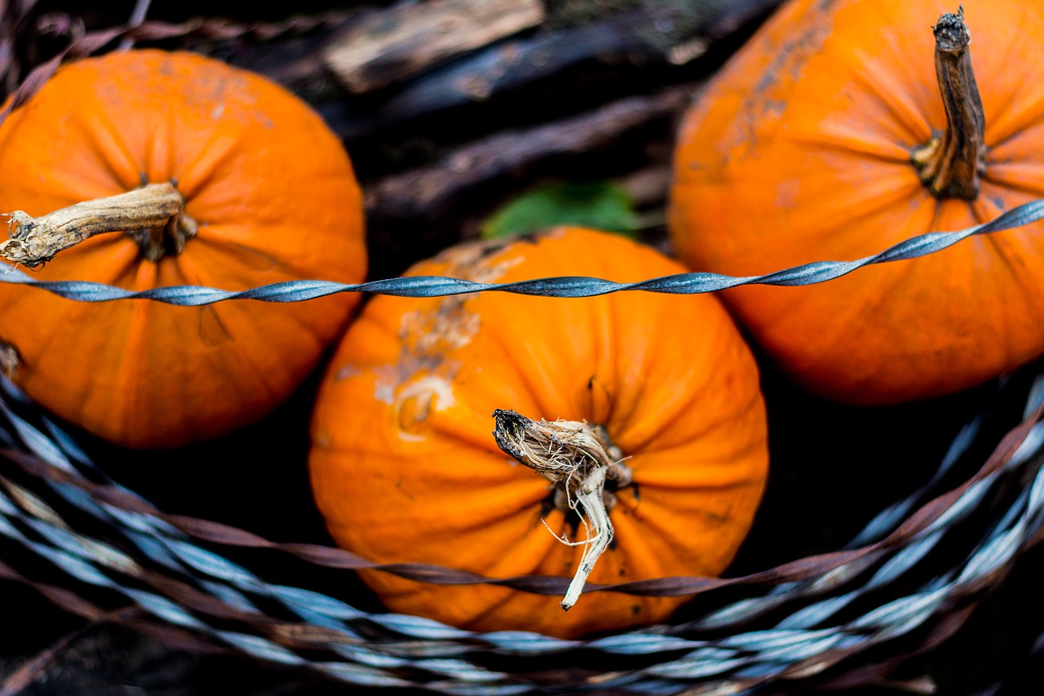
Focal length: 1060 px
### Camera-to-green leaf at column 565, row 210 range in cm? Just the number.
51.8

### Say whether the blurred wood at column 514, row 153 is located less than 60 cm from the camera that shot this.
yes

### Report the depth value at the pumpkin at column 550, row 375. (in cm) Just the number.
38.7

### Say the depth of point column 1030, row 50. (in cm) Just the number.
39.3

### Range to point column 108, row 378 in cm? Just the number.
39.8

